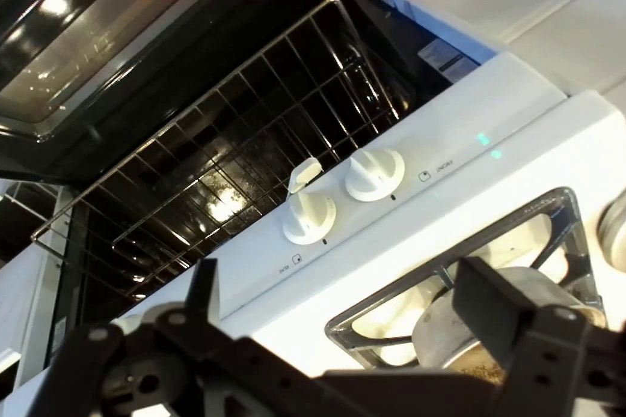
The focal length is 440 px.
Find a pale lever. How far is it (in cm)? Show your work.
Location: (305, 173)
Opposite edges: (287, 188), (317, 161)
Size in pixels = √((317 - 287)² + (188 - 161)²) = 40 px
True size ≈ 4.4 cm
Distance from the camera = focal length · true size / size in pixels = 440 · 4.4 / 40 = 48.4 cm
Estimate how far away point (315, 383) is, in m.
0.085
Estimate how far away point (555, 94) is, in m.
0.387
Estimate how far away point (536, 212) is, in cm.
39.6
